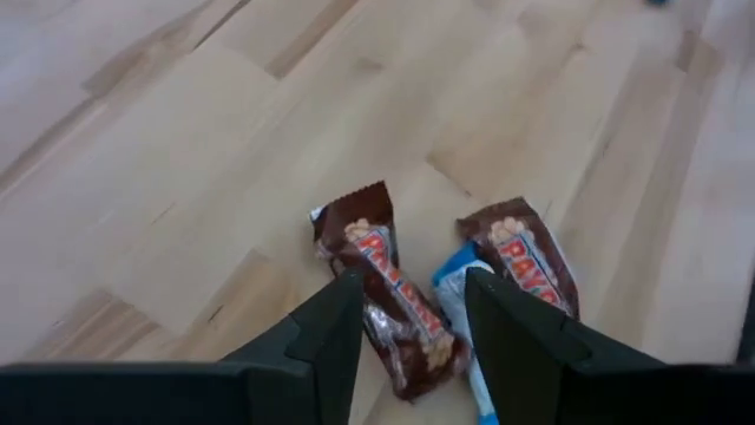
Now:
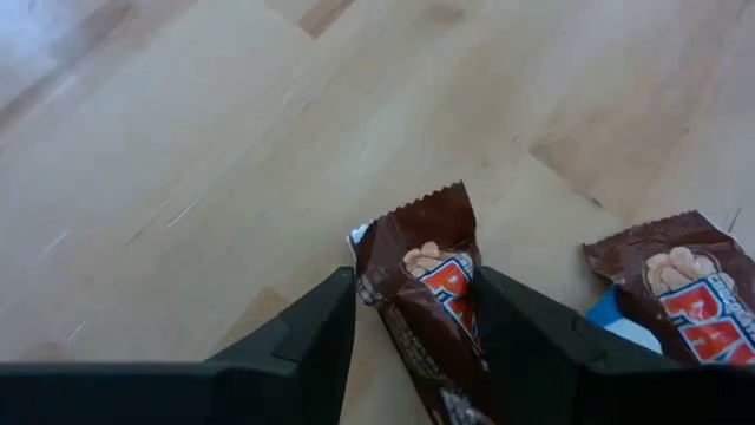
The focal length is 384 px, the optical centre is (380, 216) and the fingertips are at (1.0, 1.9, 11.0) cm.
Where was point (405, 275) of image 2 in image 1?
[345, 240]
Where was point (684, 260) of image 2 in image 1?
[510, 224]
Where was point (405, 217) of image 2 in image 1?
[345, 203]
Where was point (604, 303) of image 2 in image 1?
[467, 252]
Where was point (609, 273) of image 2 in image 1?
[471, 234]
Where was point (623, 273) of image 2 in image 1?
[479, 233]
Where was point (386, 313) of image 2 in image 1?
[333, 263]
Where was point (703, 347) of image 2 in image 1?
[518, 273]
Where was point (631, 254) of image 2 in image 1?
[484, 223]
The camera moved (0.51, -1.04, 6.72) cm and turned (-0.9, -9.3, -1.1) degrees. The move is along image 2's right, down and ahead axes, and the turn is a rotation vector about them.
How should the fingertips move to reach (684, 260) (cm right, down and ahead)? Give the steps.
Same point in image 1: (510, 224)
Lens distortion: small
Corrected for the turn = (510, 224) rotated by (0.9, 9.3, 1.1) degrees = (584, 222)
Parallax in x = 584 - 684 = -100 px
Pixels from centre = 584 - 380 = 204 px
Depth = (focal length * move right - pixels from centre * move ahead) / parallax = (384 * 0.51 - 204 * 6.72) / (-100) = (195.84 - 1370.88) / (-100) = -1175.04 / (-100) = 11.8 cm
Right of the camera: about 9.5 cm
Down from the camera: about 1.4 cm
Offset = (right, down, depth) - fingertips = (9.5, 1.4, 11.8) - (1.0, 1.9, 11.0) = (8.5, -0.5, 0.8) cm
Is that point where the fingertips would close? no
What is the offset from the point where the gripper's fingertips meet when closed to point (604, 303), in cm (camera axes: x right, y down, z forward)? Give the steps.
Same point in image 1: (467, 252)
Lens distortion: small
Corrected for the turn = (467, 252) rotated by (0.9, 9.3, 1.1) degrees = (535, 250)
Parallax in x = 535 - 604 = -69 px
Pixels from centre = 535 - 380 = 155 px
Depth = (focal length * move right - pixels from centre * move ahead) / parallax = (384 * 0.51 - 155 * 6.72) / (-69) = (195.84 - 1041.6) / (-69) = -845.76 / (-69) = 12.3 cm
Right of the camera = (x - centre x) * depth / focal length = (604 - 380) * 12.3 / 384 = 7.2 cm
Down from the camera = (y - centre y) * depth / focal length = (303 - 216) * 12.3 / 384 = 2.8 cm
Offset = (right, down, depth) - fingertips = (7.2, 2.8, 12.3) - (1.0, 1.9, 11.0) = (6.2, 0.9, 1.3) cm
Is that point where the fingertips would close? no
